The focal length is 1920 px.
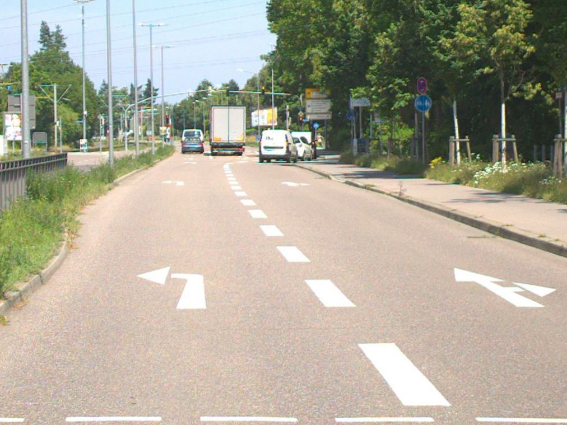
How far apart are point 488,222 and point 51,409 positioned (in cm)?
2213

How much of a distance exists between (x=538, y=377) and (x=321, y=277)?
8.09m

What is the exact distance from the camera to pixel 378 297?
57.6 ft

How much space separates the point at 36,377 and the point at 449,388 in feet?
8.23

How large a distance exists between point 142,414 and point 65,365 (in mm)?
2190

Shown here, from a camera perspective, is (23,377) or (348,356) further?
(348,356)

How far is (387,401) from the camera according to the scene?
10850 millimetres

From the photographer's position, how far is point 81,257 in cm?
2279

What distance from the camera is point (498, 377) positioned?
11.9 meters

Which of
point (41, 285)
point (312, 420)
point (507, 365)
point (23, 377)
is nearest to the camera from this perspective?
point (312, 420)

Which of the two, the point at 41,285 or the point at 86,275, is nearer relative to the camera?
the point at 41,285

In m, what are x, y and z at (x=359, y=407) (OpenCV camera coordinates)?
(0.42, 1.07, 10.64)

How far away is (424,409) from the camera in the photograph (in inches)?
415

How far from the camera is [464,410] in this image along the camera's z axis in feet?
34.4

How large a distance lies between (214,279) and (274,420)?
9.50 meters

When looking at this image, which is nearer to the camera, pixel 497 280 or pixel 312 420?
pixel 312 420

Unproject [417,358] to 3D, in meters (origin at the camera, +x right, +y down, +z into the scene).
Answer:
(0.89, 0.96, 12.84)

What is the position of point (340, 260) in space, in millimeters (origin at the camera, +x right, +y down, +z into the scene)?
(678, 565, 22840)

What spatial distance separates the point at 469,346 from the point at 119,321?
10.3 feet

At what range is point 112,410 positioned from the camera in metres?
10.5

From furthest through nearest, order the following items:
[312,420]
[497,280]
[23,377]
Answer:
1. [497,280]
2. [23,377]
3. [312,420]

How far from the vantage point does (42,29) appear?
41.5 meters

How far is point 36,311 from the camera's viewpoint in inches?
634
